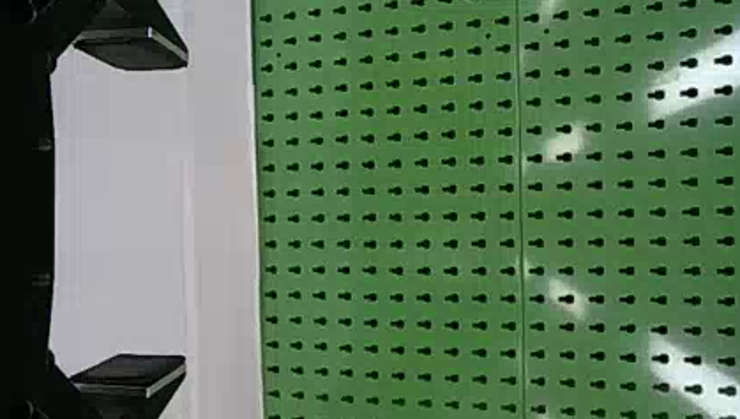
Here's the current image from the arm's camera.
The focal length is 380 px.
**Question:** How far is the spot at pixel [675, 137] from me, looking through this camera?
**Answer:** Looks like 23.4 inches.

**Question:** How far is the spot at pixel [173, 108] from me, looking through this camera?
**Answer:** Looks like 20.1 inches.

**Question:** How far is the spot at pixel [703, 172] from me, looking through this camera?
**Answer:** Looks like 23.2 inches.

